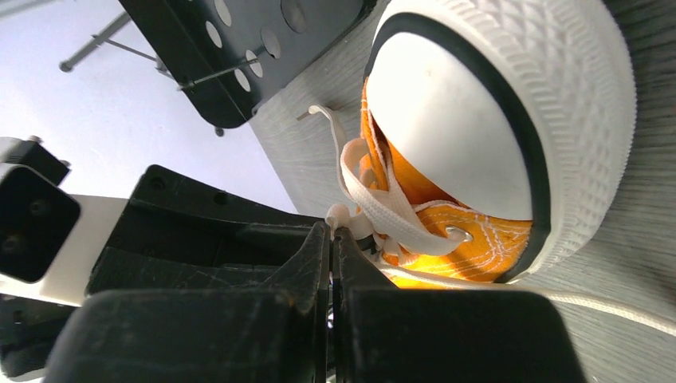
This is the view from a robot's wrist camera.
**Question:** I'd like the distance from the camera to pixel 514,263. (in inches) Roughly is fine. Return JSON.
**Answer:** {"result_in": 4}

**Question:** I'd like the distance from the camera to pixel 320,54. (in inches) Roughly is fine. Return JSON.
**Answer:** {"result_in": 8}

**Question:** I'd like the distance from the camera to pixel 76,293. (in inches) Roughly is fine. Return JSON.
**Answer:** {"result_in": 6}

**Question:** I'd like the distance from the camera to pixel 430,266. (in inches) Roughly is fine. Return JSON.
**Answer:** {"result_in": 6}

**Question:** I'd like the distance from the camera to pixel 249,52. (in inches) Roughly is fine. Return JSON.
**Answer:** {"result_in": 10}

